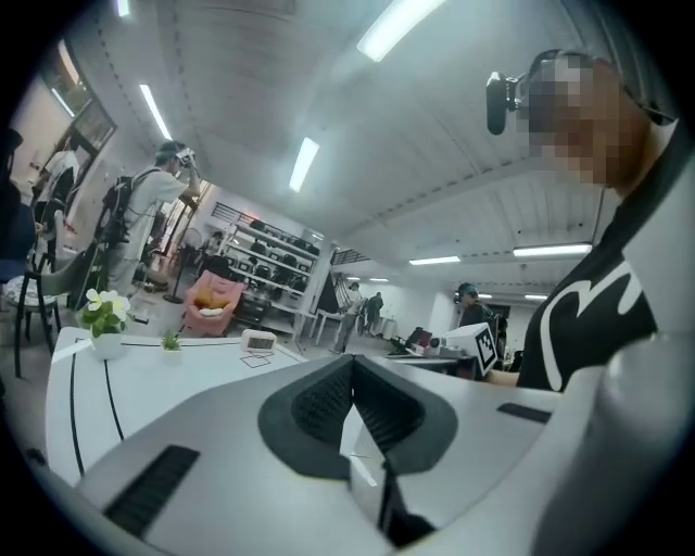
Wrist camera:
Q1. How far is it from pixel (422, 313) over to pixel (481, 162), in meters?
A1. Straight line: 4.422 m.

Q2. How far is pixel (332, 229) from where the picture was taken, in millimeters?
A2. I'd say 4414 mm.

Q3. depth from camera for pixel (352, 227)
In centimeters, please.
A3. 400.8 cm, roughly.

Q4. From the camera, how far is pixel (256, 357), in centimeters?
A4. It's about 53.3 cm away.

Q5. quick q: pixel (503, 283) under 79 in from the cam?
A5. no

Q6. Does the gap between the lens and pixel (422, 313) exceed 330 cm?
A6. yes

